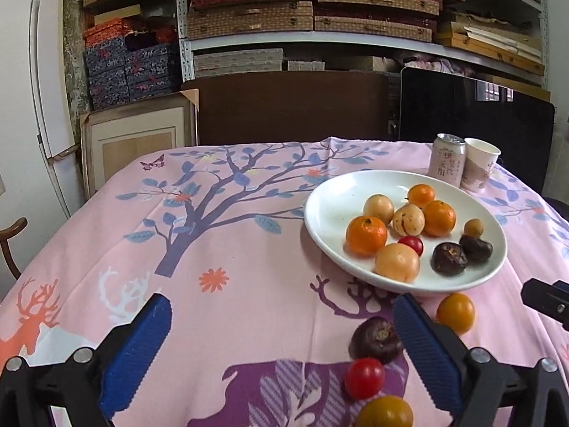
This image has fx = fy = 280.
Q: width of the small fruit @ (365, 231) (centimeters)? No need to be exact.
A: Approx. 4 centimeters.
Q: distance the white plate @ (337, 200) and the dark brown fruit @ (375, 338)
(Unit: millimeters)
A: Approx. 221 millimeters.
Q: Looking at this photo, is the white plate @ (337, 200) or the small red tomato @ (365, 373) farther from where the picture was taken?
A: The white plate.
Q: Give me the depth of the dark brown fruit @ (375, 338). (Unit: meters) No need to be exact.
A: Approx. 0.19 meters.
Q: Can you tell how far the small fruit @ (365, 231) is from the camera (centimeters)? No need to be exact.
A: Approx. 28 centimeters.
